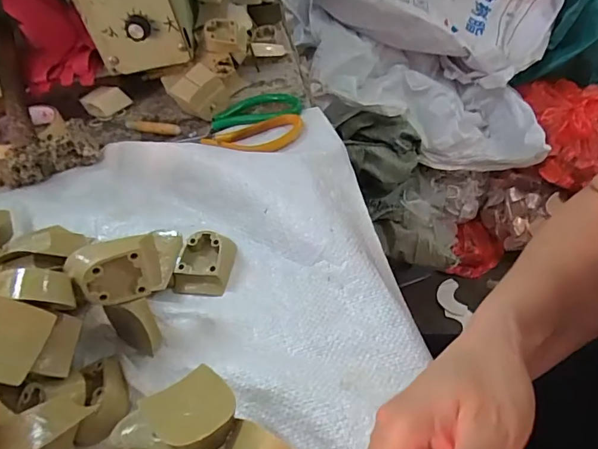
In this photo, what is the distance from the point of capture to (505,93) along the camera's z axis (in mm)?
1085

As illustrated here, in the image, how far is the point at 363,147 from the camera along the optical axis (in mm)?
908

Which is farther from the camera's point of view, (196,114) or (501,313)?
(196,114)

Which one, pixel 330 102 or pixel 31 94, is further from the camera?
pixel 330 102

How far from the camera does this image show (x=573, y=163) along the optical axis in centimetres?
102.7

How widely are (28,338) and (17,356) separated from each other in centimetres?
1.0

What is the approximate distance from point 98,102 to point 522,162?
0.857m

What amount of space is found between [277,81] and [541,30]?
0.906 m

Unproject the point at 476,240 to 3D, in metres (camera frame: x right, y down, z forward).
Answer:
(0.473, 0.042, 1.196)

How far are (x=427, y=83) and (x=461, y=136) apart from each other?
0.148 meters

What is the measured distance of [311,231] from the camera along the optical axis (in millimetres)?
370

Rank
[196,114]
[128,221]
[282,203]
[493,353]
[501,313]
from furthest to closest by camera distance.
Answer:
[196,114], [128,221], [282,203], [501,313], [493,353]

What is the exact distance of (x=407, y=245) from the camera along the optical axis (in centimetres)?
102.4

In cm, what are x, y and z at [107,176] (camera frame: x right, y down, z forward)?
(-19.9, -5.0, 50.5)

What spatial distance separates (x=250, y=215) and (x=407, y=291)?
86.9 cm

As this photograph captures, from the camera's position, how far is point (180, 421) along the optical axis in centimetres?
23.7

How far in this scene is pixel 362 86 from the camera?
103.3 centimetres

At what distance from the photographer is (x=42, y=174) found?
1.716 feet

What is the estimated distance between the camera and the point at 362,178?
3.159 feet

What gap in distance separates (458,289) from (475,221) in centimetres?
18.6

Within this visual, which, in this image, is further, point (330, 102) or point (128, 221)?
point (330, 102)

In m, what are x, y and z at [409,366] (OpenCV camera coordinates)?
(0.073, 0.093, 0.297)

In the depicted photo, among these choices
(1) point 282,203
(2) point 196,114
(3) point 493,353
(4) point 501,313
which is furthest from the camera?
(2) point 196,114
